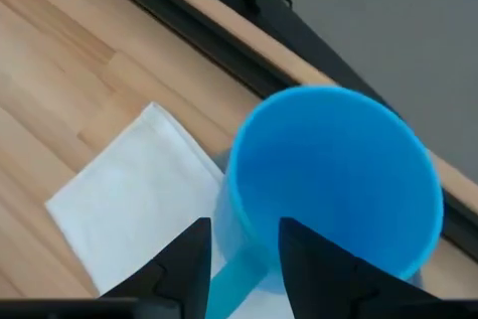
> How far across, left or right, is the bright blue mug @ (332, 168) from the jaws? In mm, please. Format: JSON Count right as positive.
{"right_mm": 52}
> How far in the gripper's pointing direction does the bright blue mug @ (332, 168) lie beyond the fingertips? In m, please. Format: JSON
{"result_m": 0.07}
